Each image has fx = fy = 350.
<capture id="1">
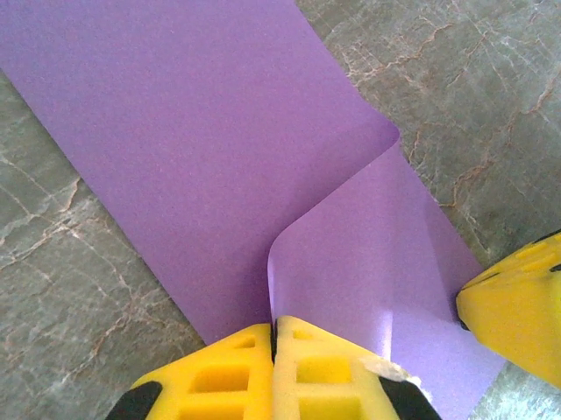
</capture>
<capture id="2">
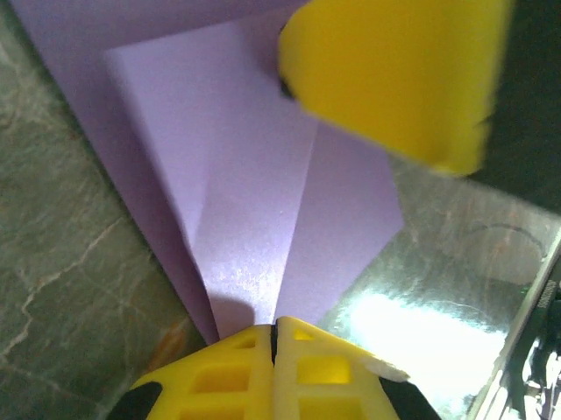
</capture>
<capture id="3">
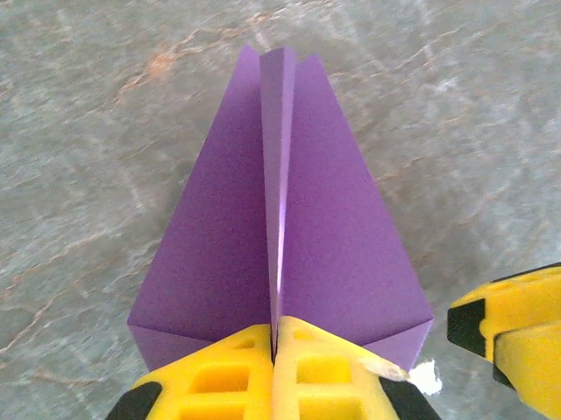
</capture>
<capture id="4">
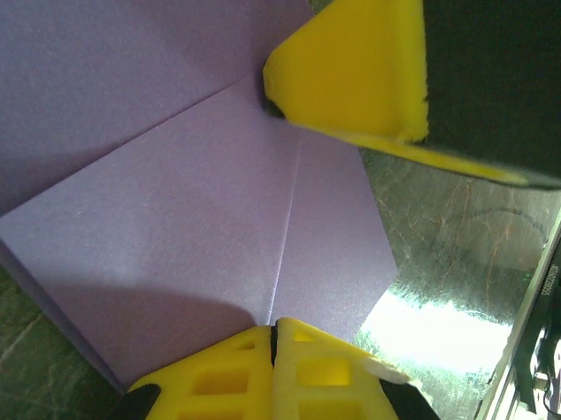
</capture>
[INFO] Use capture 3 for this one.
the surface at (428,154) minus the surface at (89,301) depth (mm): 96
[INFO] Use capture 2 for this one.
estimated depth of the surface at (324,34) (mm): 57
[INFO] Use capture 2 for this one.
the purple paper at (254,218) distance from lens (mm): 95
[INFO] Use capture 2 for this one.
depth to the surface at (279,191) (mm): 100
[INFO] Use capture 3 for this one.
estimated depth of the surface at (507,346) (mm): 97
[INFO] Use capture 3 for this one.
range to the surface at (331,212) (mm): 116
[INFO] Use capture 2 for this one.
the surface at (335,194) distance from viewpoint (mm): 118
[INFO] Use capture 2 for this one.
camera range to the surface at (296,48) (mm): 65
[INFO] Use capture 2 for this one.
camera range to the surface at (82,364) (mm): 70
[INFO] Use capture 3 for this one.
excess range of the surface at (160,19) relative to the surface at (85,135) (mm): 24
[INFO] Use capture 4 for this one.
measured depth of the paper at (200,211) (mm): 77
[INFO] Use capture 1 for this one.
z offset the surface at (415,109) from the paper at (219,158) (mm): 29
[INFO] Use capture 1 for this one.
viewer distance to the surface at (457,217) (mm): 133
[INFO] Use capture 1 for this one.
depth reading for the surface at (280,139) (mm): 115
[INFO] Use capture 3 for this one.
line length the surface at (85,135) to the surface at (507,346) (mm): 175
